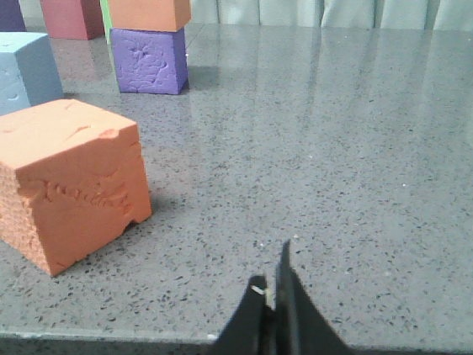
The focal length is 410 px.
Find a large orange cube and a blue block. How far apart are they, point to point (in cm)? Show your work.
Large orange cube: at (73, 184), depth ≈ 19.4 cm
Blue block: at (30, 83), depth ≈ 34.3 cm
Offset in the image plane ≈ 13.4 cm
Depth offset = 34.3 - 19.4 = 14.9 cm
Total distance = √(offset in the image plane² + depth offset²) = √(13.4² + 14.9²) = 20.0 cm
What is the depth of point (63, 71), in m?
0.468
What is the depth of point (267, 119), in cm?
37.2
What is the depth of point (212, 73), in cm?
47.9
